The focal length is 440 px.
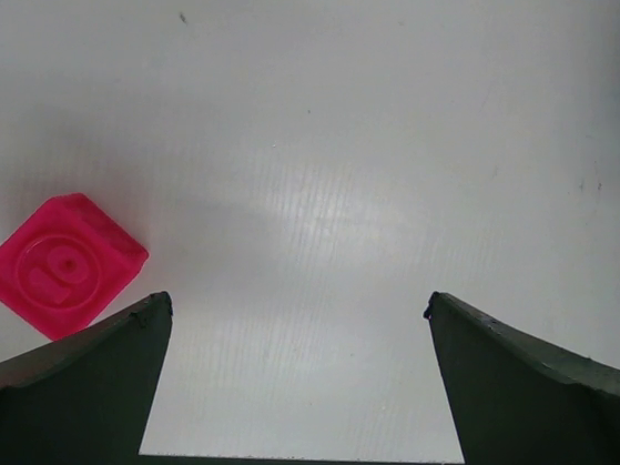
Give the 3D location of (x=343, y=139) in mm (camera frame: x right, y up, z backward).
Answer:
(21, 59, -279)

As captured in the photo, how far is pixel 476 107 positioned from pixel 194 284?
8.66 inches

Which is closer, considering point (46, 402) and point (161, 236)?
point (46, 402)

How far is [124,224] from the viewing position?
254mm

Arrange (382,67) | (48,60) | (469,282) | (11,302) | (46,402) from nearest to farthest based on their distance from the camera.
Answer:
(46,402)
(11,302)
(48,60)
(382,67)
(469,282)

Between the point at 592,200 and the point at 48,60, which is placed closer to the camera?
the point at 48,60

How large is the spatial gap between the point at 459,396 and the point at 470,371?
0.043 ft

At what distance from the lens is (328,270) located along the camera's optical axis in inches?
11.33

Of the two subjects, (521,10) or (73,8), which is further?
(521,10)

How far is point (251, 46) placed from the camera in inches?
10.17

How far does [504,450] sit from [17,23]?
0.937ft

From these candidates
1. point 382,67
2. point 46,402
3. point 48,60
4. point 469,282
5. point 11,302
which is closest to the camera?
point 46,402

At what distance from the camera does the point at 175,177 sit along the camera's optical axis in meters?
0.26

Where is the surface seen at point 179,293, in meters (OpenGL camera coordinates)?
(-0.081, -0.038, -0.266)

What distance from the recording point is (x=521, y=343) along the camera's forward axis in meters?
0.10

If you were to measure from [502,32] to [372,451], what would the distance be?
1.005ft

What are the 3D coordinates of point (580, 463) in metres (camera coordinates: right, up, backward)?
(0.043, -0.036, -0.067)

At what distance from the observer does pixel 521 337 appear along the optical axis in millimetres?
101

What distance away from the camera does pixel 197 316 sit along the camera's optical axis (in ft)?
0.89

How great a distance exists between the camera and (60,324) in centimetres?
20.4

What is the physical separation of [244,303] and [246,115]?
11.6 centimetres

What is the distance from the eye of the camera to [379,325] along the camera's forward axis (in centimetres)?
30.2

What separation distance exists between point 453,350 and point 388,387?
201 millimetres
